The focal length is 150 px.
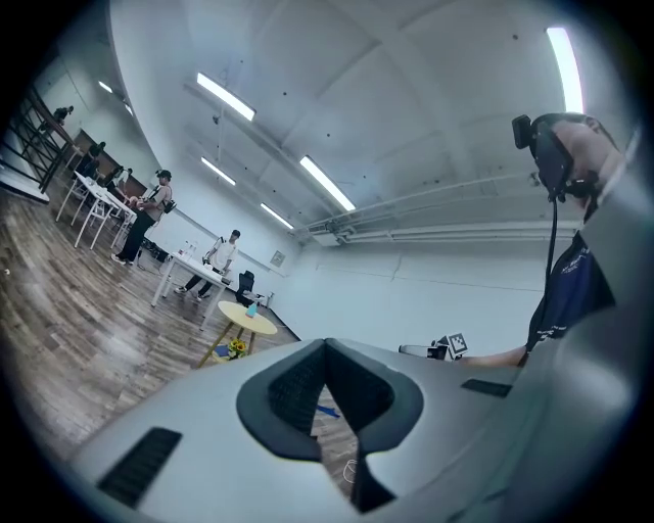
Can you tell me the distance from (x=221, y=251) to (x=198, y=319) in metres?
1.603

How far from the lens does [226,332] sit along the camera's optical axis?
1.259m

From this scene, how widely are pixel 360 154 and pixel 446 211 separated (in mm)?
2307

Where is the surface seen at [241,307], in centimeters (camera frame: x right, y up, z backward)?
(-102.4, -59.1, -165.2)

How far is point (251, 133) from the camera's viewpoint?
292.6 centimetres

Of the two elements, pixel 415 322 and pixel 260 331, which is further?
pixel 415 322

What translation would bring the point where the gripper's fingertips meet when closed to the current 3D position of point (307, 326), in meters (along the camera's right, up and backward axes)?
(-0.622, -1.972, -4.234)

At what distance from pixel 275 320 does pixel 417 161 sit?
6200 mm

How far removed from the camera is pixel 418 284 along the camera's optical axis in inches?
109.07

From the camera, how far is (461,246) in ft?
8.062

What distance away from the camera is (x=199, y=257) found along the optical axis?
5025 mm

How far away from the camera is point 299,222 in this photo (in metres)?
5.736

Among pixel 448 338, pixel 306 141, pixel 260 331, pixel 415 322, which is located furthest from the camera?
pixel 306 141

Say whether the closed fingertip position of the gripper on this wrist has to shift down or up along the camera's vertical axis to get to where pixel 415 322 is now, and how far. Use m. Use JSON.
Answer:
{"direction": "down", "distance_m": 1.098}

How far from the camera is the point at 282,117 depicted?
101.91 inches

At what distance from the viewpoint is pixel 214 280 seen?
2.016m

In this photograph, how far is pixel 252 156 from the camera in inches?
153.15

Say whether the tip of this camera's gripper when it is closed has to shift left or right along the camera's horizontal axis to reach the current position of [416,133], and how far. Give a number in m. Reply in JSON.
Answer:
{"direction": "right", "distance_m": 1.536}

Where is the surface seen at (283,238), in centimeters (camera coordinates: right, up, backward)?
(-206.5, 93.9, -702.1)

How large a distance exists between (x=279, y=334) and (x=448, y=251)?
180.91 inches

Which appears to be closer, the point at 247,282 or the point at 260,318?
the point at 260,318

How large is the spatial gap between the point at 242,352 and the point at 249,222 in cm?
593.9

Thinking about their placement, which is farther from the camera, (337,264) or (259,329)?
(337,264)

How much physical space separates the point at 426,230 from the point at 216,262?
4450mm

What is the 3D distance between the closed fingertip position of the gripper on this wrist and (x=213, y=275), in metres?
2.792

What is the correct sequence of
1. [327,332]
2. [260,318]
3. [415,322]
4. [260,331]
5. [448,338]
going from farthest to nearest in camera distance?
[327,332] > [415,322] > [260,318] > [260,331] > [448,338]

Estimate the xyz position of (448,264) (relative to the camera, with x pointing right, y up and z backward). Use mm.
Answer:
(2307, -107, -2519)
